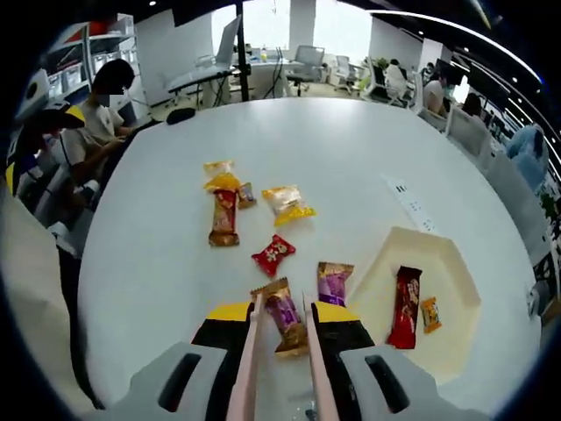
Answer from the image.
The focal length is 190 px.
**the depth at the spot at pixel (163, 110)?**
About 2.69 m.

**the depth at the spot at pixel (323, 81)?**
About 3.59 m.

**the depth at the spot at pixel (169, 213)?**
About 0.24 m.

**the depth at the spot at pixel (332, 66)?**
About 3.15 m.

